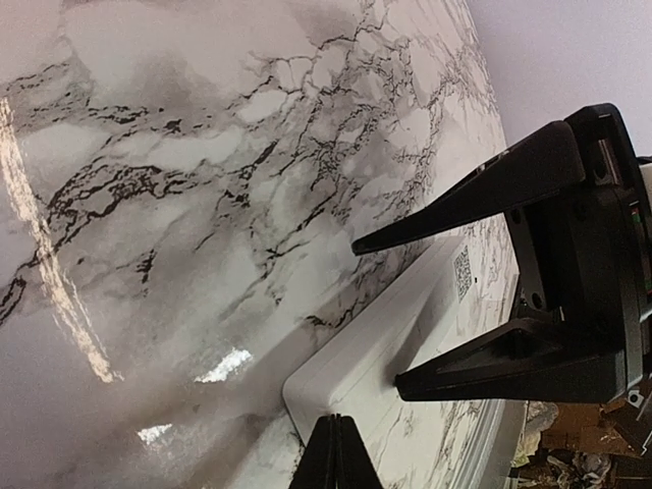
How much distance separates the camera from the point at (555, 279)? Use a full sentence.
Relative to the camera, the point at (555, 279) sits at a depth of 12.4 cm.
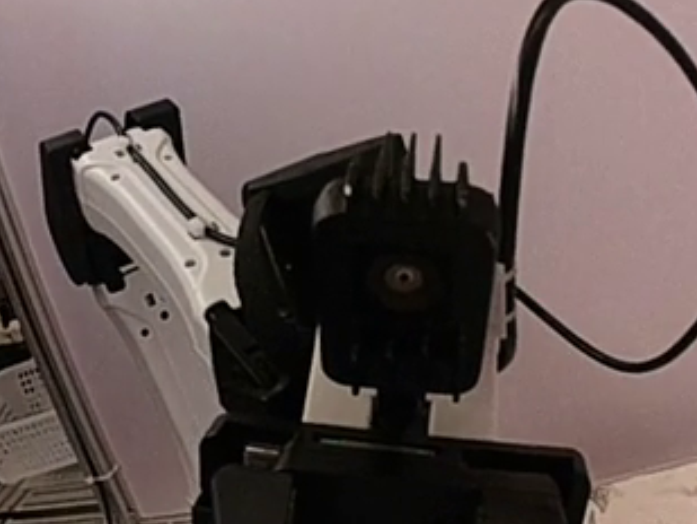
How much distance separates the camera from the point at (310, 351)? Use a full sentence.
Relative to the camera, the point at (310, 351) sits at a depth of 29.9 cm.
